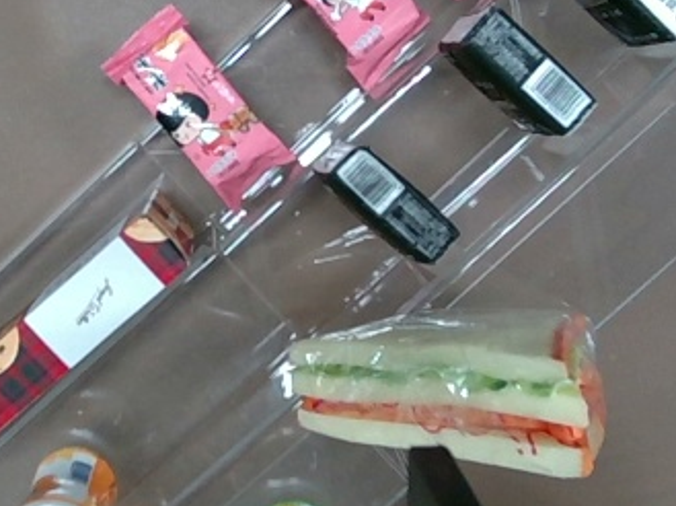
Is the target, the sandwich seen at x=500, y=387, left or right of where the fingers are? Compared with the jaws, the sandwich seen at x=500, y=387 is off to the right.
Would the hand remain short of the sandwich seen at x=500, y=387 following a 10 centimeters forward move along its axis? Yep.
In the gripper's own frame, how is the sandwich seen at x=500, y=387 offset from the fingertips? The hand-frame displacement from the fingertips to the sandwich seen at x=500, y=387 is 11.7 centimeters right, 5.1 centimeters down and 16.0 centimeters forward.
